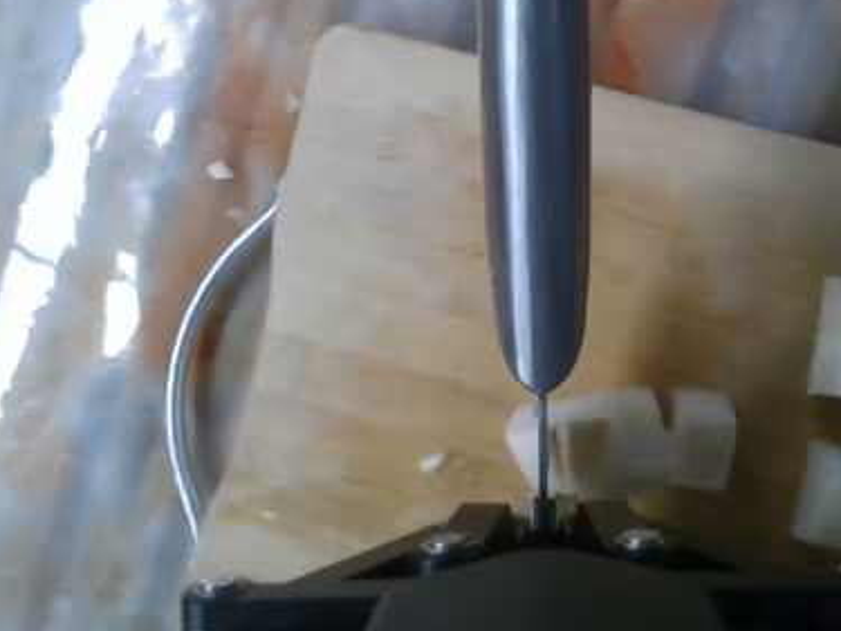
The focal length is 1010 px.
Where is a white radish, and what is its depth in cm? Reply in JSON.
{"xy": [703, 414], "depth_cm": 28.7}
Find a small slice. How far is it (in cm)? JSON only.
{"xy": [837, 486], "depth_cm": 28.4}
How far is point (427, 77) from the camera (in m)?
0.307
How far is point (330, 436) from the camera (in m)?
0.320
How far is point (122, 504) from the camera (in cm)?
34.9
